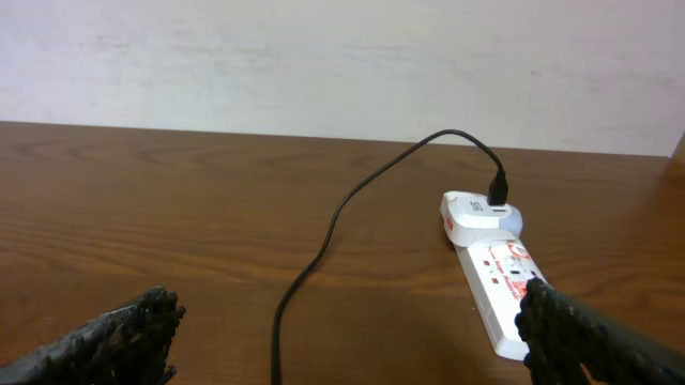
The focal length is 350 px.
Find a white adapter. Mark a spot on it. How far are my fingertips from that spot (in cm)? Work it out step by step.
Where the fingertips would meet: at (338, 318), depth ≈ 9.5 cm
White adapter: at (484, 226), depth ≈ 33.2 cm
Ahead = object depth − fingertip depth = 33.2 − 9.5 = 23.7 cm
Right of the fingertips ≈ 13.9 cm
Down from the fingertips ≈ -0.1 cm
Total distance = √(ahead² + right² + down²) = √(23.7² + 13.9² + (-0.1)²) = 27.5 cm
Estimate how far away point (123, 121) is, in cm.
61.9
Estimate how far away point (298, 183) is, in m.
0.48
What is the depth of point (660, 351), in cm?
6.3
